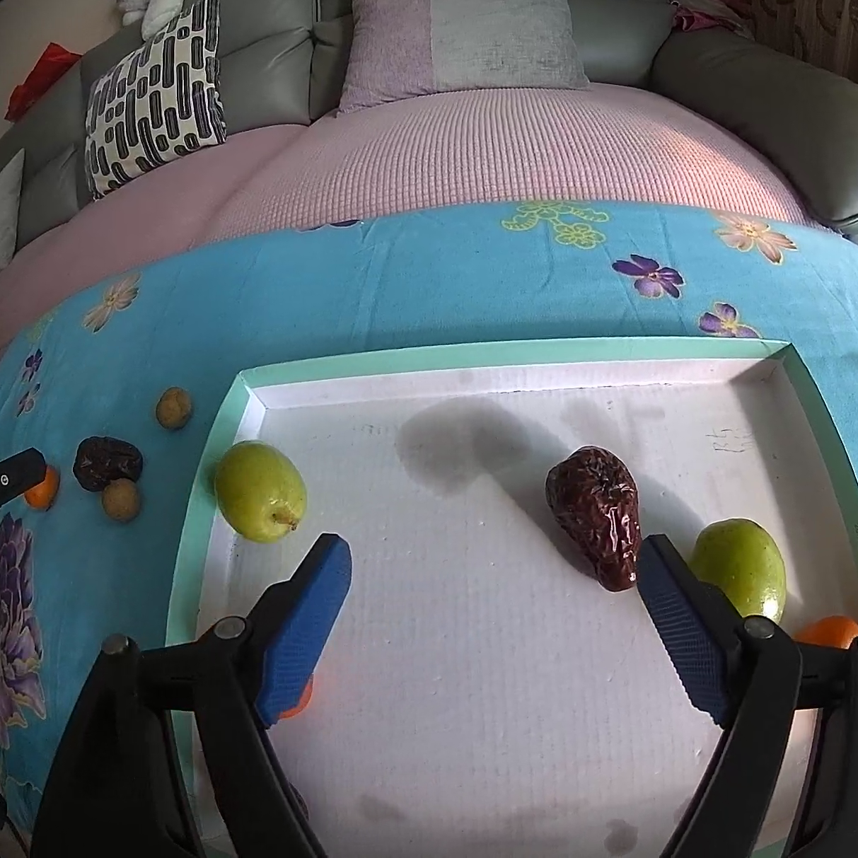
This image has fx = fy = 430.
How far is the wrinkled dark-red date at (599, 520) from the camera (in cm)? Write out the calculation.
True size: about 2.8 cm
Edges: (573, 539), (637, 495)
Size in pixels = sqrt((637 - 573)^2 + (539 - 495)^2) = 78 px
Depth = focal length * true size / size in pixels = 430 * 2.8 / 78 = 15.4 cm
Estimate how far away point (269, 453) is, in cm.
16.1
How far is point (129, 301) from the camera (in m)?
0.293
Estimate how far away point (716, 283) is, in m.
0.252
